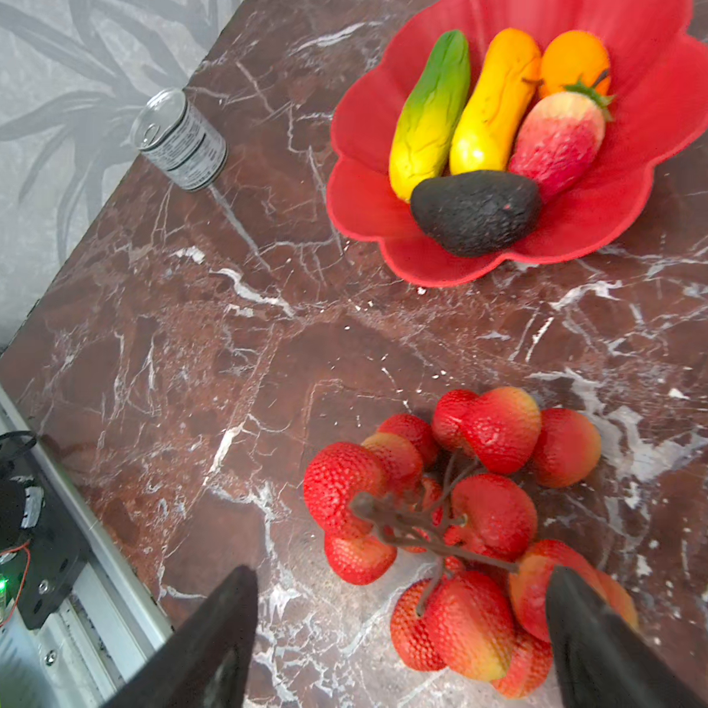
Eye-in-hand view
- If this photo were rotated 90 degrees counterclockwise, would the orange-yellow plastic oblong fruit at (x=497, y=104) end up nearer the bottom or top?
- top
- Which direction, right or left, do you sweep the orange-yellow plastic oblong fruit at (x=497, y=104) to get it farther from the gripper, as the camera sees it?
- right
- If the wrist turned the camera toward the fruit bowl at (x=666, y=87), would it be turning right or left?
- right
